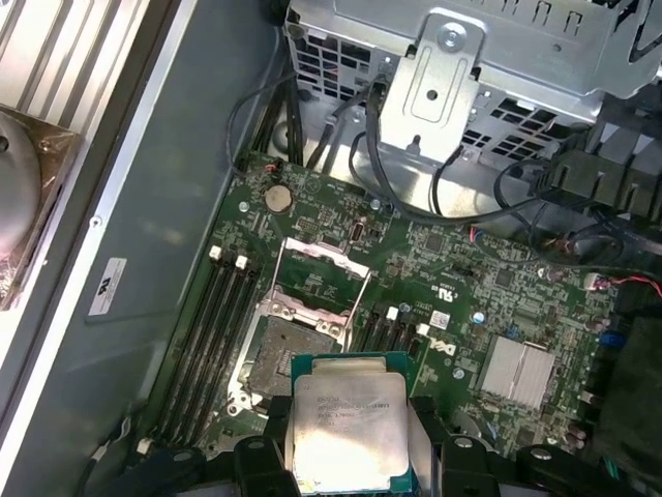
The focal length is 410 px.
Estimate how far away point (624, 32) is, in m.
0.220
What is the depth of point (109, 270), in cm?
19.7
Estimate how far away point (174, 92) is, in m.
0.183
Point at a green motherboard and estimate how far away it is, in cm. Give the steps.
Position in the image: (440, 300)
Endpoints: (189, 290), (571, 420)
Span in the image = √((571 − 189)² + (420 − 290)²) = 404 px
True span ≈ 30.0 cm
Distance from the camera = focal length × true span / span in the image = 410 × 30.0 / 404 = 30.4 cm
